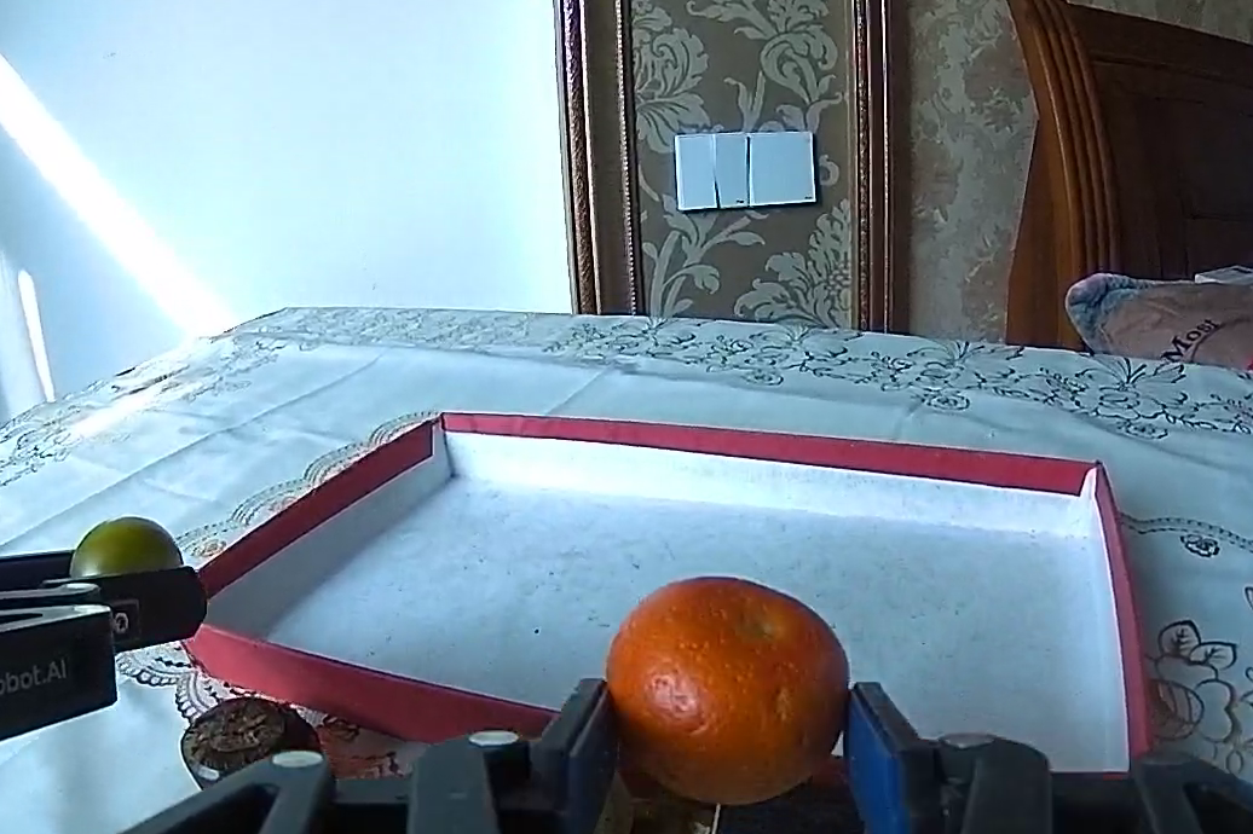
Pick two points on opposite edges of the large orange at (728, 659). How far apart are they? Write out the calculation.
Actual size ≈ 3.6 cm
Edges: (712, 803), (737, 579)
Size in the image = √((737 - 712)² + (803 - 579)²) = 225 px
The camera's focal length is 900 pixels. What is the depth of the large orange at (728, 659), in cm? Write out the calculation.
Distance from the camera = focal length × actual size / size in the image = 900 × 3.6 / 225 = 14.4 cm
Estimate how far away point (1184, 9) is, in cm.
124.2
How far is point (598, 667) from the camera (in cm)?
30.4
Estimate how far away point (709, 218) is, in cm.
104.5
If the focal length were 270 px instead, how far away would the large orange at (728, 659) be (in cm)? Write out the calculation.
Distance from the camera = focal length × actual size / size in the image = 270 × 3.6 / 225 = 4.3 cm
